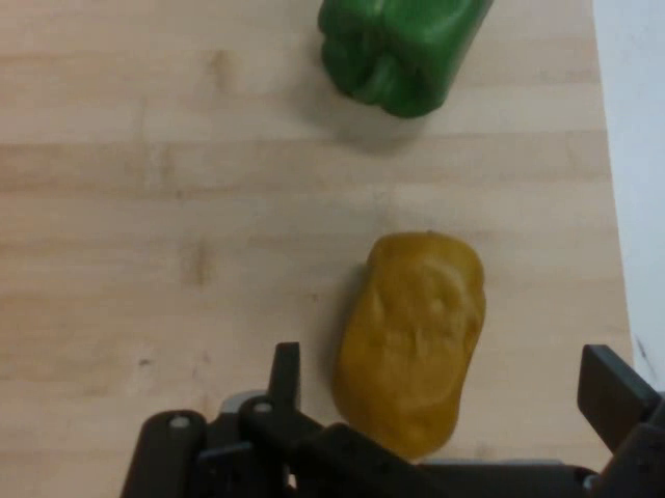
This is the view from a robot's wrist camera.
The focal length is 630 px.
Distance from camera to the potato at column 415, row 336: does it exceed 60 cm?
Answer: no
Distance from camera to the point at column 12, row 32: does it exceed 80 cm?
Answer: no
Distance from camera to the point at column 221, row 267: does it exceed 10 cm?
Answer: yes
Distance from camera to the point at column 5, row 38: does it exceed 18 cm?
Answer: yes
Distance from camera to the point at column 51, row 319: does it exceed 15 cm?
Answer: yes
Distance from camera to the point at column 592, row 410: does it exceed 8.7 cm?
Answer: yes
